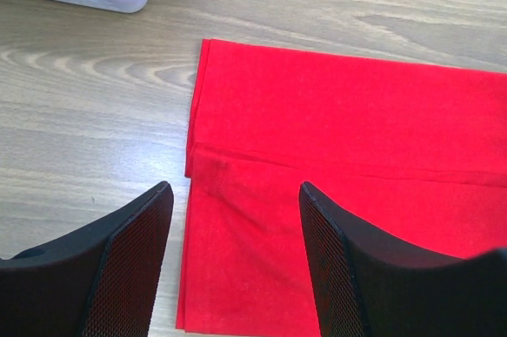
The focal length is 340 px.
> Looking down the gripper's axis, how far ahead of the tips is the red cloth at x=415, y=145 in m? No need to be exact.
0.11 m.
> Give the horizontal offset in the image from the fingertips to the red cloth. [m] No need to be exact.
Right 0.15 m.
